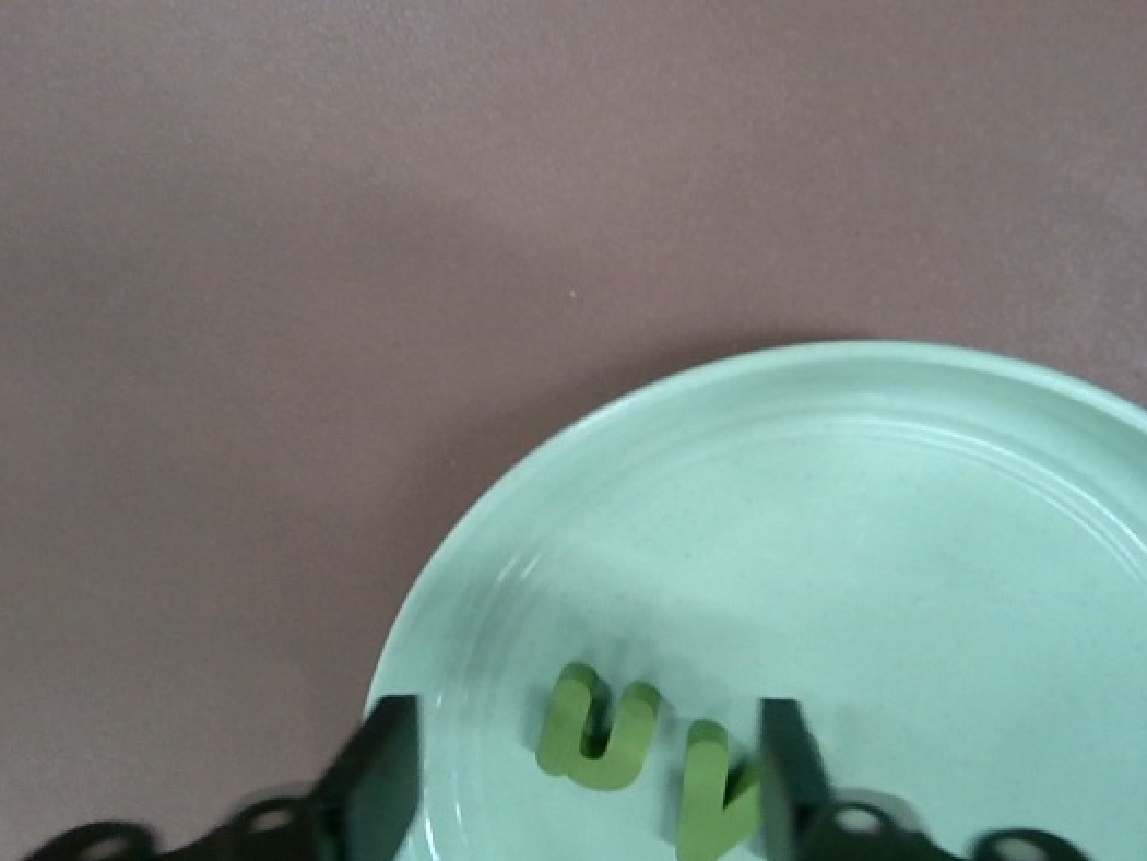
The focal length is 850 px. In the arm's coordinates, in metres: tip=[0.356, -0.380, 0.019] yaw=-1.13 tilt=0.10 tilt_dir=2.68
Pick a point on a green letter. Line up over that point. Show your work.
Green letter: at (606, 763)
Spot straight below the gripper: (599, 724)
Gap right in the picture ≈ 0.002 m
Gap up in the picture ≈ -0.008 m
Picture right, in the arm's axes = (cos(yaw), sin(yaw)) = (cos(-1.13), sin(-1.13)) = (0.427, -0.904)
Picture up, in the arm's axes = (-sin(yaw), cos(yaw)) = (0.904, 0.427)
Move = gap right · picture right + gap up · picture up = 0.002 · (0.427, -0.904) + (-0.008) · (0.904, 0.427) = (-0.006, -0.005) m
Target = tip + move = (0.356, -0.380) + (-0.006, -0.005) = (0.350, -0.385) m
Length of the move = √((-0.006)² + (-0.005)²) = 0.008 m
Lined up already (within 0.02 m)? 0.008 < 0.02, so yes
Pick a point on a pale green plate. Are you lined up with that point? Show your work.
Pale green plate: at (1034, 617)
Spot straight below the gripper: (599, 724)
Gap right in the picture ≈ 0.091 m
Gap up in the picture ≈ 0.024 m
Picture right, in the arm's axes = (cos(yaw), sin(yaw)) = (cos(-1.13), sin(-1.13)) = (0.427, -0.904)
Picture up, in the arm's axes = (-sin(yaw), cos(yaw)) = (0.904, 0.427)
Move = gap right · picture right + gap up · picture up = 0.091 · (0.427, -0.904) + 0.024 · (0.904, 0.427) = (0.061, -0.072) m
Target = tip + move = (0.356, -0.380) + (0.061, -0.072) = (0.417, -0.452) m
Length of the move = √(0.061² + (-0.072)²) = 0.094 m
Lined up (within 0.02 m)? 0.094 ≥ 0.02, so no
